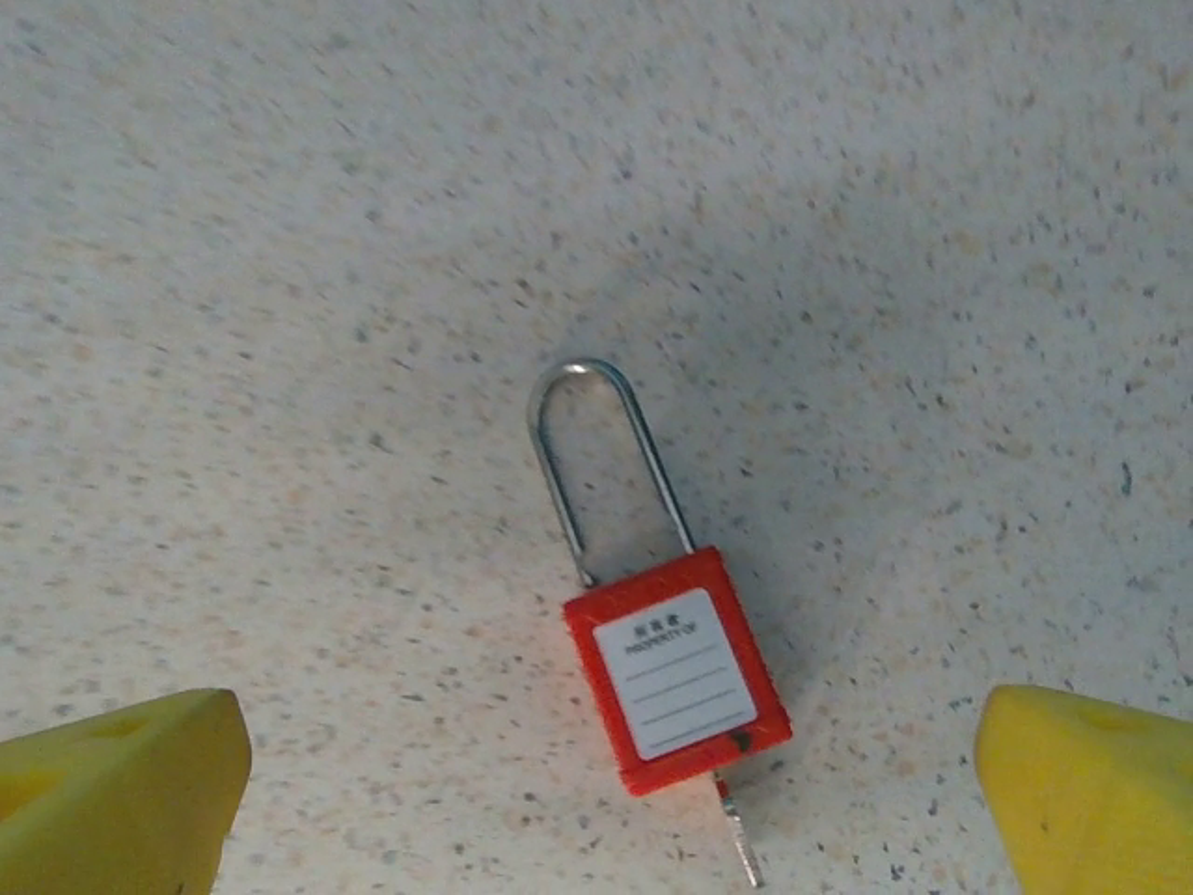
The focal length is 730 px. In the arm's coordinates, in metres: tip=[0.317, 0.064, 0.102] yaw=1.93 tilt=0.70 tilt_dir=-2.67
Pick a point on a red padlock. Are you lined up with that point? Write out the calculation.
Red padlock: at (671, 681)
Where the gripper would land if it went straight down: (639, 684)
Error right in the image ~ 0.008 m
Error up in the image ~ 0.000 m
Image right, in the arm's axes = (cos(yaw), sin(yaw)) = (cos(1.93), sin(1.93)) = (-0.352, 0.936)
Image up, in the arm's axes = (-sin(yaw), cos(yaw)) = (-0.936, -0.352)
Move = error right * image right + error up * image up = 0.008 * (-0.352, 0.936) + 0.000 * (-0.936, -0.352) = (-0.003, 0.007) m
Goal = tip + move = (0.317, 0.064) + (-0.003, 0.007) = (0.314, 0.071) m
Distance to move = sqrt((-0.003)**2 + 0.007**2) = 0.008 m
Lined up (within 0.02 m)? 0.008 < 0.02, so yes
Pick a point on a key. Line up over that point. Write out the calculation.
Key: at (739, 843)
Where the gripper would land if it went straight down: (639, 684)
Error right in the image ~ 0.022 m
Error up in the image ~ -0.038 m
Image right, in the arm's axes = (cos(yaw), sin(yaw)) = (cos(1.93), sin(1.93)) = (-0.352, 0.936)
Image up, in the arm's axes = (-sin(yaw), cos(yaw)) = (-0.936, -0.352)
Move = error right * image right + error up * image up = 0.022 * (-0.352, 0.936) + (-0.038) * (-0.936, -0.352) = (0.028, 0.034) m
Goal = tip + move = (0.317, 0.064) + (0.028, 0.034) = (0.345, 0.098) m
Distance to move = sqrt(0.028**2 + 0.034**2) = 0.044 m
Lined up before the move (within 0.02 m)? 0.044 >= 0.02, so no
